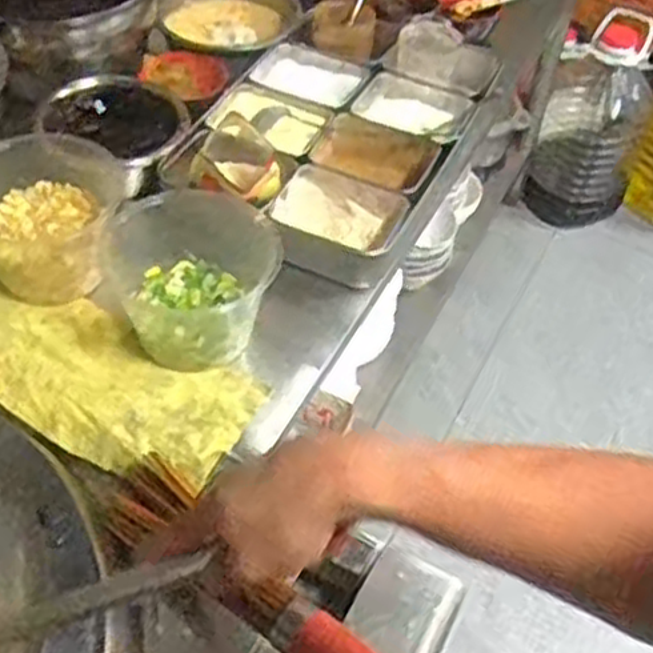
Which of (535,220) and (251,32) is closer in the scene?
(251,32)

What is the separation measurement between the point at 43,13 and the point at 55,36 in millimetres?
80

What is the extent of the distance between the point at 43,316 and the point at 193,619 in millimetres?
351

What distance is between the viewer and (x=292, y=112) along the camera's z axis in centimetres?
111.3

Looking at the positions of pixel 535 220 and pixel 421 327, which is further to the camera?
pixel 535 220

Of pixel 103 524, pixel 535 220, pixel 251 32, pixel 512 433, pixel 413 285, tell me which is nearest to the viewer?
pixel 103 524

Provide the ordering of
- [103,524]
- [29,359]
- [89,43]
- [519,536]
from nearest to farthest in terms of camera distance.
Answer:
[519,536] < [103,524] < [29,359] < [89,43]

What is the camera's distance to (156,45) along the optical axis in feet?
4.291

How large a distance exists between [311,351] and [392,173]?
22.6 centimetres

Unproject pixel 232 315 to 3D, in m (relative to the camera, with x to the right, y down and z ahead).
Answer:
(-0.090, -0.011, 0.898)

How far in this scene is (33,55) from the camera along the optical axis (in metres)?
1.118

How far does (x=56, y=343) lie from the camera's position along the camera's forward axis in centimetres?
92.8

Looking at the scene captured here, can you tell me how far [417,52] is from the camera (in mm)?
1197

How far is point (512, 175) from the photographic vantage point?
2.126 m

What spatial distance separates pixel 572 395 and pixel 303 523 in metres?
1.554

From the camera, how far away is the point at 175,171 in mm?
1074

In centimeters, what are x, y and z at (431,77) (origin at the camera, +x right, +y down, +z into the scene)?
(13.3, -31.5, 119.0)

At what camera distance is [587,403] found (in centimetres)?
194.6

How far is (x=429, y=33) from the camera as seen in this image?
3.939 ft

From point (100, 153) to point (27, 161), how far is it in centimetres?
7.9

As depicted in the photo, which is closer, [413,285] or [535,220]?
[413,285]

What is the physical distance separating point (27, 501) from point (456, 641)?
2.847ft

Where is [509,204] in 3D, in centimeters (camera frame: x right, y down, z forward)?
(42.5, -28.3, 218.3)
